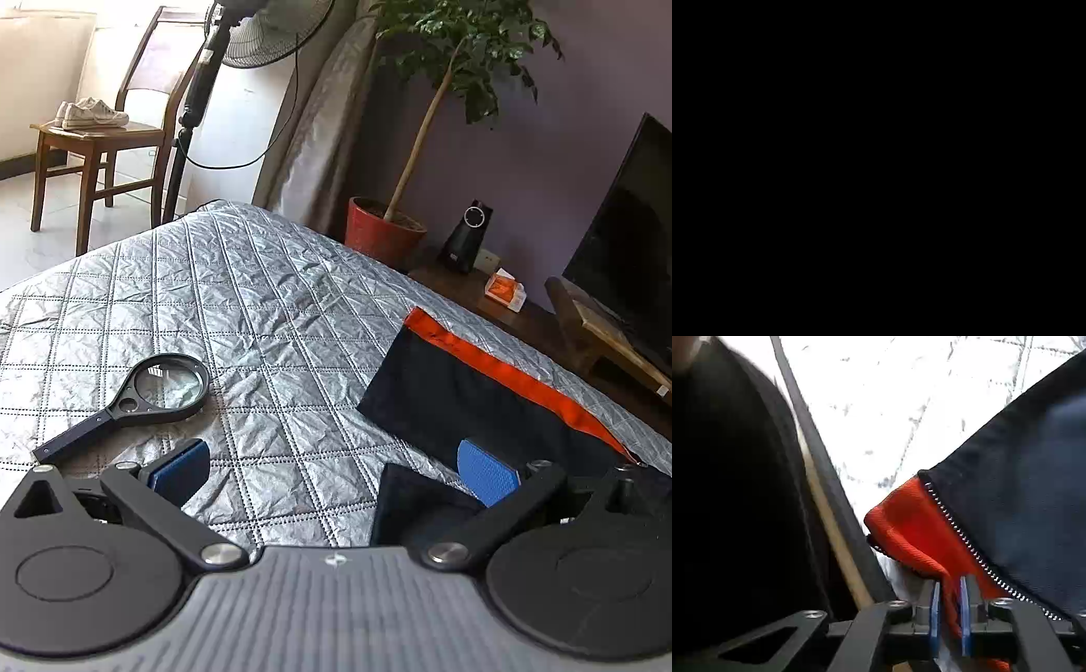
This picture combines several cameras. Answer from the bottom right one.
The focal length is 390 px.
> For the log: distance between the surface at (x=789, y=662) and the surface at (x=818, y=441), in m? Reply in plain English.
The distance from the surface at (x=789, y=662) to the surface at (x=818, y=441) is 0.176 m.
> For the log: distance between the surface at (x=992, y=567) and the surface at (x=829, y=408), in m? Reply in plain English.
The distance from the surface at (x=992, y=567) to the surface at (x=829, y=408) is 0.150 m.
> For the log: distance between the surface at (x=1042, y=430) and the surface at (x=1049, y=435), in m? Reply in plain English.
The distance from the surface at (x=1042, y=430) to the surface at (x=1049, y=435) is 0.006 m.
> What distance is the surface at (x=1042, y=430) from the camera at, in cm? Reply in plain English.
Relative to the camera, the surface at (x=1042, y=430) sits at a depth of 20.2 cm.
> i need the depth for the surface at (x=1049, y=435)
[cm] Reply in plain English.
The z-distance from the camera to the surface at (x=1049, y=435) is 19.8 cm.
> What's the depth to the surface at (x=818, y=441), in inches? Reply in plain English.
The surface at (x=818, y=441) is at a depth of 9.2 in.
